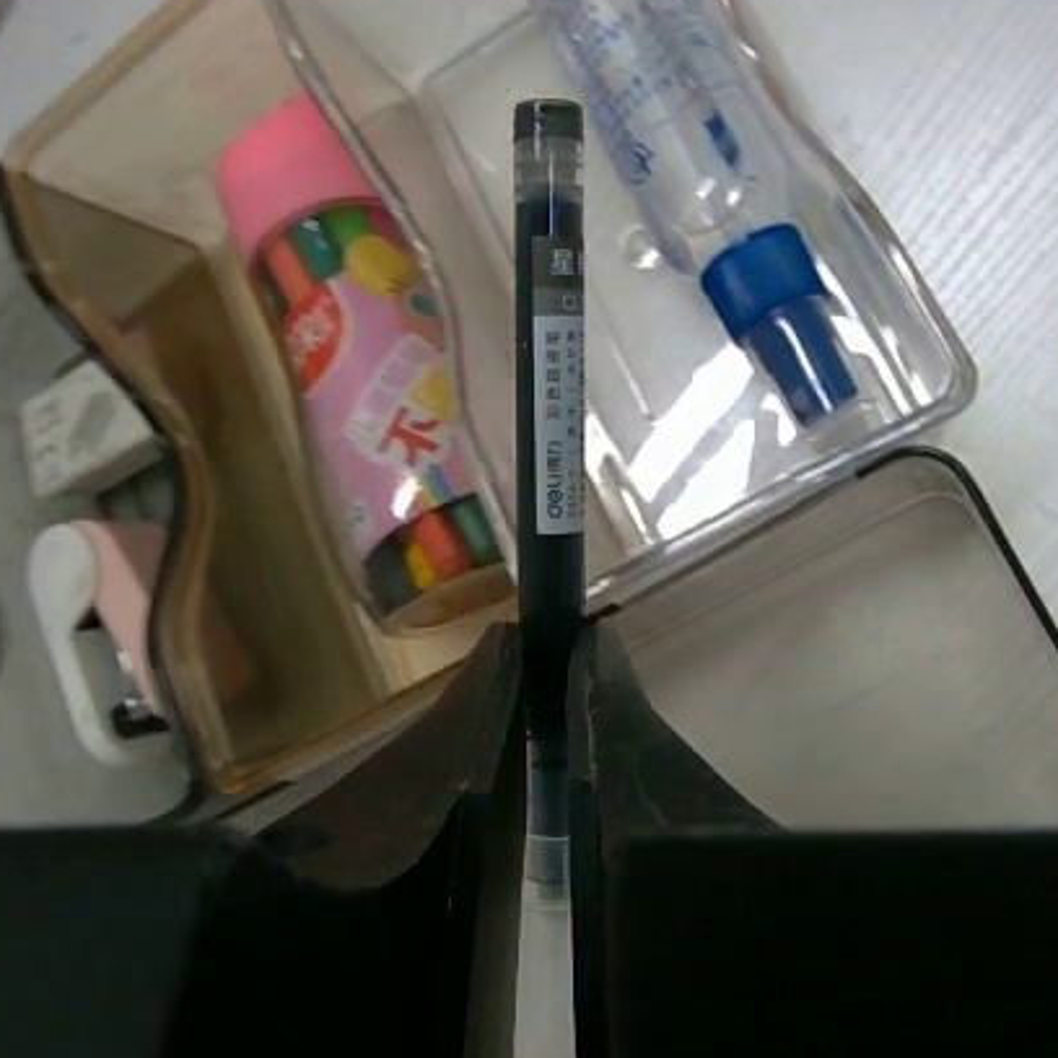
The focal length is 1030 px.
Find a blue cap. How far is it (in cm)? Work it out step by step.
Location: (763, 283)
Endpoints: (741, 242), (834, 410)
Size in pixels = sqrt((834 - 741)^2 + (410 - 242)^2) = 192 px
Real size: about 3.9 cm
Depth = focal length * real size / size in pixels = 1030 * 3.9 / 192 = 20.9 cm
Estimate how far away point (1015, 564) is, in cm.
20.6
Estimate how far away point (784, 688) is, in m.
0.222
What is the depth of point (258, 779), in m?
0.198
